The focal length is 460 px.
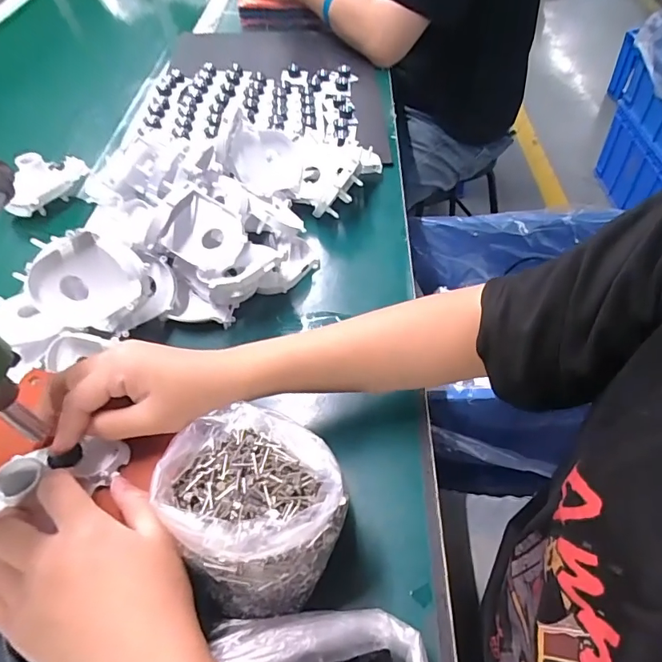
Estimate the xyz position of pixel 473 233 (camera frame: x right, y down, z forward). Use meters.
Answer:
(0.265, -0.175, 0.826)

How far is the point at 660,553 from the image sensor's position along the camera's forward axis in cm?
17.8

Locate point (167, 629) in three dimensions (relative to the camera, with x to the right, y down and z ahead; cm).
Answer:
(-7.9, 15.1, 23.6)

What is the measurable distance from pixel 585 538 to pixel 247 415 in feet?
0.722

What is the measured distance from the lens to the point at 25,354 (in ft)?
1.472

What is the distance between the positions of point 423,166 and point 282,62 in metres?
0.356

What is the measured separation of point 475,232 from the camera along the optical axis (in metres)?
0.823

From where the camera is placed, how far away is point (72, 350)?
0.432 m

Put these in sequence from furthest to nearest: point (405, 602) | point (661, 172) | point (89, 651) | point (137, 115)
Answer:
point (661, 172) → point (137, 115) → point (405, 602) → point (89, 651)

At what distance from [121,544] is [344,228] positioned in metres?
0.439

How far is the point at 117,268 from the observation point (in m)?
0.438

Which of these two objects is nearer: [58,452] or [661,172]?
[58,452]

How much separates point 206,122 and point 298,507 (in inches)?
24.42

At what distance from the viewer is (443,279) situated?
0.913 metres

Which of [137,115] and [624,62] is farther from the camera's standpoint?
[624,62]

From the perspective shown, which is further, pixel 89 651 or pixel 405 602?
pixel 405 602

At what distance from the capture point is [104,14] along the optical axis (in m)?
1.518

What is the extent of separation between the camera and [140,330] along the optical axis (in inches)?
19.50

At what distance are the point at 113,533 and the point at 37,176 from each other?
0.507 m

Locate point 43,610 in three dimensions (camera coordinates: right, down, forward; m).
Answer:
(-0.137, 0.137, 0.240)

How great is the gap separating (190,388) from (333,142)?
0.478 meters

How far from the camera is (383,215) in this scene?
61.4 cm

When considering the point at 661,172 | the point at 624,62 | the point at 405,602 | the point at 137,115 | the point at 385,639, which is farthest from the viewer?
the point at 624,62
